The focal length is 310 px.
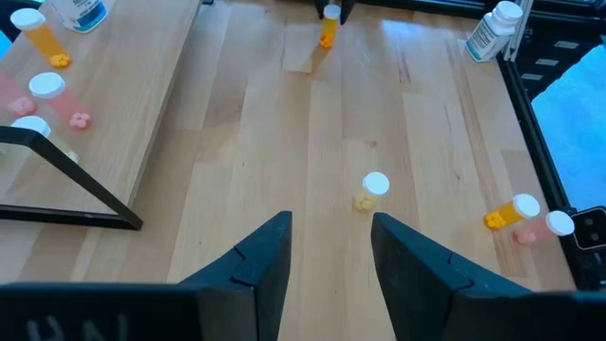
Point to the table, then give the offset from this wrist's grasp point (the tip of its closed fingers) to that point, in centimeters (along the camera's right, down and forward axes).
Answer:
(275, 142), offset (-5.0, -6.0, 29.8)

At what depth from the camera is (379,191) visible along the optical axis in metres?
0.33

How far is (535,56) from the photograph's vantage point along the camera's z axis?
63.5 cm

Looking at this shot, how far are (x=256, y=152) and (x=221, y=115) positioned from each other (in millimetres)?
75

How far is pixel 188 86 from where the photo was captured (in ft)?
1.42

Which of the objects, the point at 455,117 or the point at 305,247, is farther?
the point at 455,117

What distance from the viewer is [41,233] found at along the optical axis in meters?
0.32

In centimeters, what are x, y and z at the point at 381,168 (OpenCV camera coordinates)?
(10.1, -0.7, 41.0)

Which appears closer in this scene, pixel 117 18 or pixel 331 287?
pixel 331 287

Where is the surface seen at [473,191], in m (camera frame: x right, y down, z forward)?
(0.227, 0.025, 0.410)

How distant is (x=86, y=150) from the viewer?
32.2cm

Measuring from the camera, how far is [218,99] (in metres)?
0.43

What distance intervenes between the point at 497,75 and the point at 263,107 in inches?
15.99

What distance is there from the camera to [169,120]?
403mm

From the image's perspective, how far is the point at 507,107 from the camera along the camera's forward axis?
49.0 centimetres

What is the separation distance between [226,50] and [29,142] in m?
0.34

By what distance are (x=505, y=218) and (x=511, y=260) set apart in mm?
54

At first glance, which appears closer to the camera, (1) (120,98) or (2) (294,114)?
(1) (120,98)
